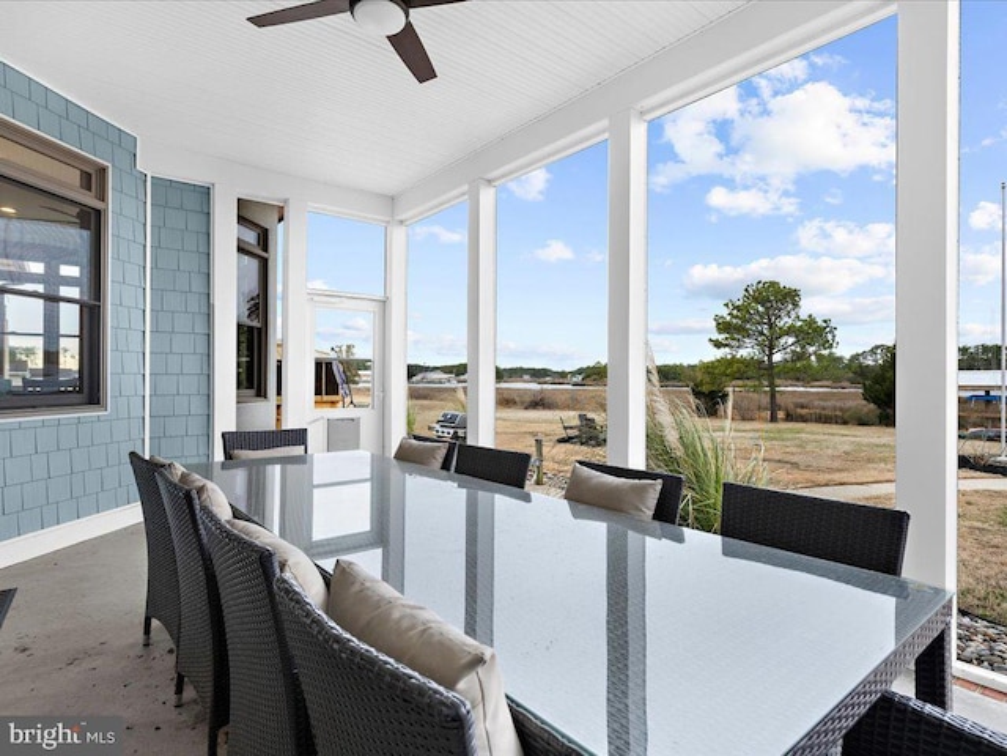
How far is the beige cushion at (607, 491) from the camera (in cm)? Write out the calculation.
Edge pixels: (568, 478), (658, 501)
Actual span ≈ 35.6 cm
Span in the image = √((658 − 568)² + (501 − 478)²) = 93 px
Focal length ≈ 590 px
Distance from the camera = focal length × actual span ÷ span in the image = 590 × 35.6 ÷ 93 = 225.8 cm
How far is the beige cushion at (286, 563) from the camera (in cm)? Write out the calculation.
Edge pixels: (230, 519), (326, 607)
Actual span ≈ 28.8 cm
Span in the image = √((326 − 230)² + (607 − 519)²) = 130 px
Distance from the camera = focal length × actual span ÷ span in the image = 590 × 28.8 ÷ 130 = 130.7 cm
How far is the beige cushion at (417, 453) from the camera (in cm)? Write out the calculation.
Edge pixels: (397, 446), (445, 457)
Actual span ≈ 28.6 cm
Span in the image = √((445 − 397)² + (457 − 446)²) = 49 px
Distance from the camera = focal length × actual span ÷ span in the image = 590 × 28.6 ÷ 49 = 344.4 cm
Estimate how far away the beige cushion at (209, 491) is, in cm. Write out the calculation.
Edge pixels: (180, 470), (233, 515)
Actual span ≈ 23.7 cm
Span in the image = √((233 − 180)² + (515 − 470)²) = 70 px
Distance from the camera = focal length × actual span ÷ span in the image = 590 × 23.7 ÷ 70 = 199.8 cm
